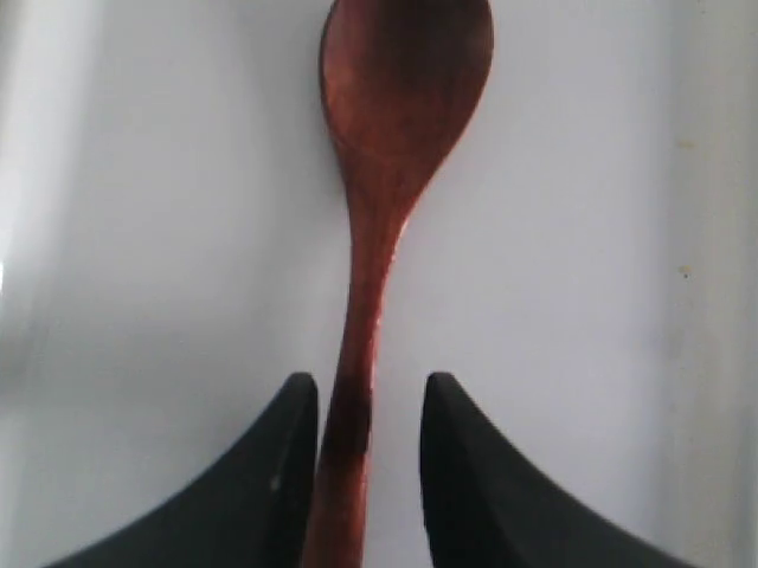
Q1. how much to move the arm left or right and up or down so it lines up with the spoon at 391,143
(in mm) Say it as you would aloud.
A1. four millimetres to the right / fifty millimetres up

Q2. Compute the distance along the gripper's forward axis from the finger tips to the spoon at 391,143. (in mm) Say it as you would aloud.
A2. thirty-five millimetres

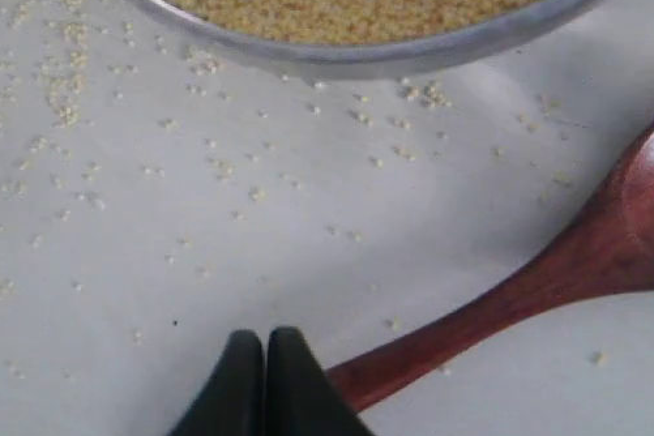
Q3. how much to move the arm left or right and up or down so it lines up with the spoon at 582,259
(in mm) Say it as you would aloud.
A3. seventy-three millimetres to the right / nine millimetres up

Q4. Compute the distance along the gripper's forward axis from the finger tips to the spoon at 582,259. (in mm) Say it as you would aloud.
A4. thirty-one millimetres

